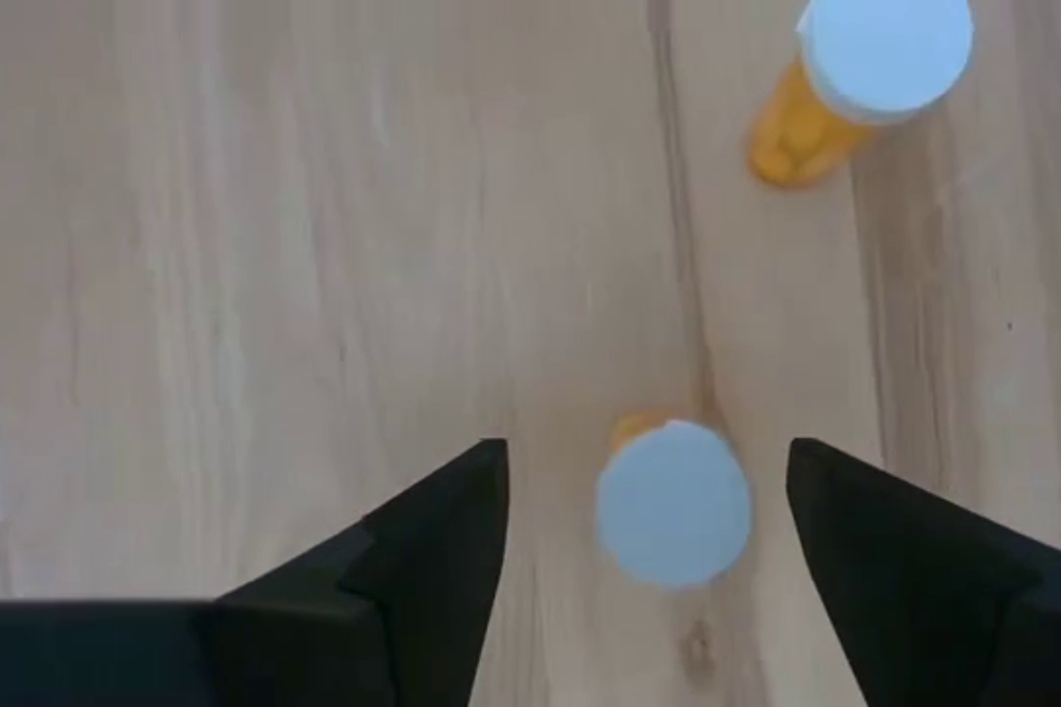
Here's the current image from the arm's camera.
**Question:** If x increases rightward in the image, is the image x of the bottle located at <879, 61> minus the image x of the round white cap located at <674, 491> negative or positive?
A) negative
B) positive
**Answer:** B)

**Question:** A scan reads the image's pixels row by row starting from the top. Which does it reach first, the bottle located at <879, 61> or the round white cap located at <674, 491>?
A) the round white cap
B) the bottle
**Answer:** B)

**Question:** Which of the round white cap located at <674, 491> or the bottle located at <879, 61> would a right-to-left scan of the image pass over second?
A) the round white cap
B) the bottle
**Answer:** A)

